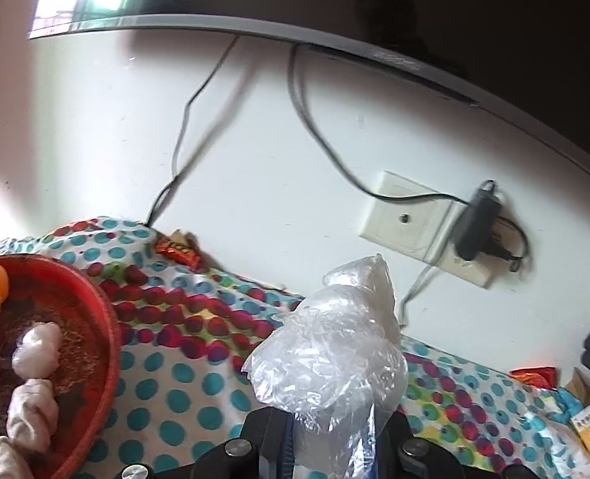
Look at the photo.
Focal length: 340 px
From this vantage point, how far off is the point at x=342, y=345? 4.0 in
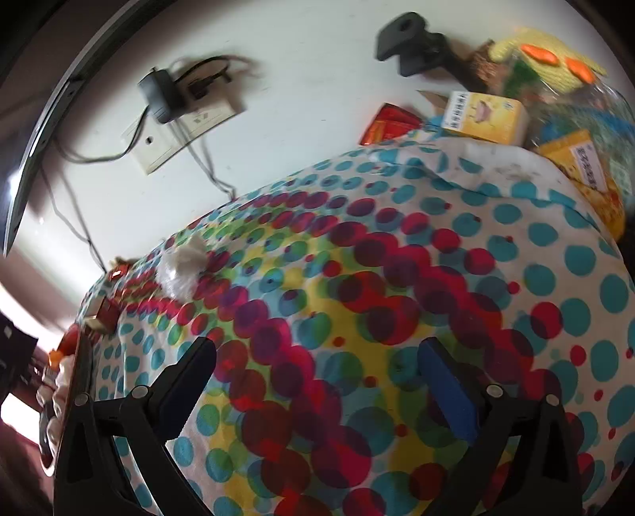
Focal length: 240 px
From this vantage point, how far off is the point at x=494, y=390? 2.4 in
